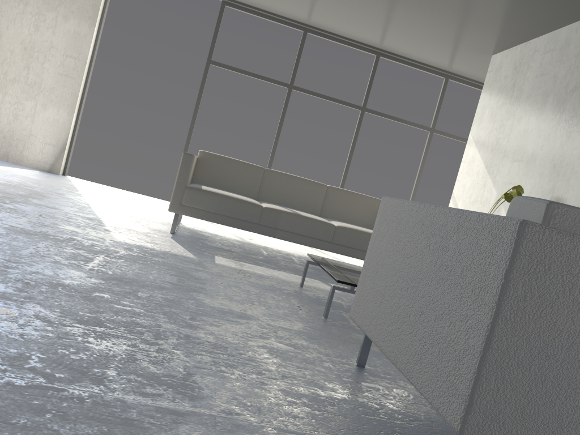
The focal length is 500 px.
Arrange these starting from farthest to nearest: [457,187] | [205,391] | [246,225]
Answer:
1. [457,187]
2. [246,225]
3. [205,391]

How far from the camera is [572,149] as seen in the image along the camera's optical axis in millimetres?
3840

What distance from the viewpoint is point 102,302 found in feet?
5.56

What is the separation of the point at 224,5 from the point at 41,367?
560 centimetres

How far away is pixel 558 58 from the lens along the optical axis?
4298 millimetres

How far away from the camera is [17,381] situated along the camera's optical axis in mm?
1042

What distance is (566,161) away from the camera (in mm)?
3884

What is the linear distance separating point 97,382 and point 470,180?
475 cm

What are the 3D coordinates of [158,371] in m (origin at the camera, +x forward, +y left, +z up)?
(1.27, 0.33, -0.39)

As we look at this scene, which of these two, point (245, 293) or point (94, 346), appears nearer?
point (94, 346)

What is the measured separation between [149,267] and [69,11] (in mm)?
4405

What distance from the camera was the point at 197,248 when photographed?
3.29 meters

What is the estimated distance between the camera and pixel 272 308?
7.31ft

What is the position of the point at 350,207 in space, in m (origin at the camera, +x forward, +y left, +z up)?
(4.40, -0.53, 0.09)

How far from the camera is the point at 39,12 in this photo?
549cm

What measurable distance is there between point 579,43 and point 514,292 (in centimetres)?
399

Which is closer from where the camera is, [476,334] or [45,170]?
[476,334]

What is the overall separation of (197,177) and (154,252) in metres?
1.50

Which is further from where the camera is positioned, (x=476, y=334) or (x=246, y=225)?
(x=246, y=225)

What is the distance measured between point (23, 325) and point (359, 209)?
3.37m

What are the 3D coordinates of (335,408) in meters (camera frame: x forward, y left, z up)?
(1.34, -0.12, -0.51)

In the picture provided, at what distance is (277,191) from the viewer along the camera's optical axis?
4.29m

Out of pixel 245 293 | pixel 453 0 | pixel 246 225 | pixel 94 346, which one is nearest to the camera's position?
pixel 94 346
